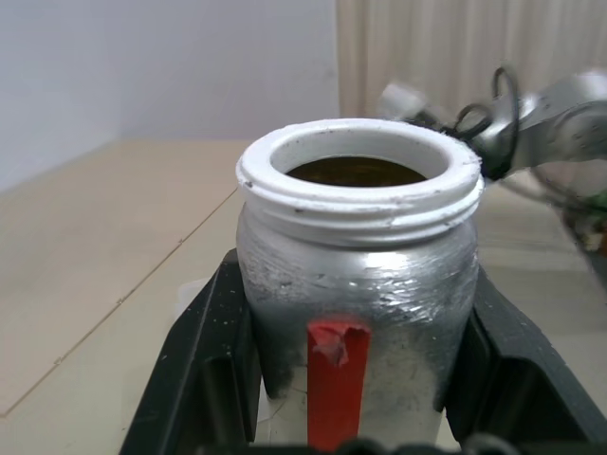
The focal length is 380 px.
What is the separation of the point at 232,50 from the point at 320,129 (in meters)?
0.85

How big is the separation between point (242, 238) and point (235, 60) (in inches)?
33.91

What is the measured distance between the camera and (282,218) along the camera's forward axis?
0.184 ft

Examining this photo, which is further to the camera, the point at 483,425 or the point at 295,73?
the point at 295,73

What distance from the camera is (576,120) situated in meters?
0.28

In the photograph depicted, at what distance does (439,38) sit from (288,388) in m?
1.08

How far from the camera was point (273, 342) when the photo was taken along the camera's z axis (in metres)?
0.07

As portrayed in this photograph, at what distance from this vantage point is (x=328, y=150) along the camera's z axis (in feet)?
0.24

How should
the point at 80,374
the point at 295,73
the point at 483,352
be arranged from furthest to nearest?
the point at 295,73, the point at 80,374, the point at 483,352

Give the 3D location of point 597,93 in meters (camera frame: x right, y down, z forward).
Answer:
(0.217, -0.100, 0.272)

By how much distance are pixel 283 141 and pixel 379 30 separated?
3.179 feet

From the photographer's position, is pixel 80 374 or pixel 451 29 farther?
pixel 451 29

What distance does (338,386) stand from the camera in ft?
0.20

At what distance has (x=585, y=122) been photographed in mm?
276

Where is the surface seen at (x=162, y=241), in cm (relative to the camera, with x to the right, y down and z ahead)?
(-15.2, 1.4, 40.2)

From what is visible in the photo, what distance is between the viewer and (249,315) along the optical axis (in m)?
0.07

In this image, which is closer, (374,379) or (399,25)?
(374,379)

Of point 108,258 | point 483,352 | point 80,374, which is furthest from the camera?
point 108,258

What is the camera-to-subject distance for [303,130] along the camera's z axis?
7.1cm

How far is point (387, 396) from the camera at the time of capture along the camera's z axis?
0.06 metres

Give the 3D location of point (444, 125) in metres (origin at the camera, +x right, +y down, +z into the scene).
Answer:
(0.119, -0.088, 0.316)

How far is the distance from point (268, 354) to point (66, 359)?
268mm

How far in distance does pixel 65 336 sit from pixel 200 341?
0.29m
